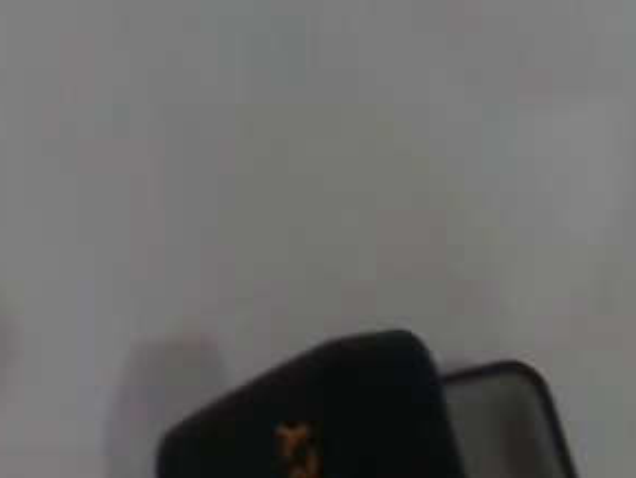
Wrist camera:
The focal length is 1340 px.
How far from the point at (474, 1) is the point at (280, 95)?
A. 3 cm
B. 5 cm
Answer:
B
How far away from the viewer does the point at (474, 1) sit?
A. 31 cm
B. 8 cm
C. 16 cm
Answer:
A
Distance of the point at (280, 95) from the lens?
A. 29 cm
B. 15 cm
C. 56 cm
Answer:
A
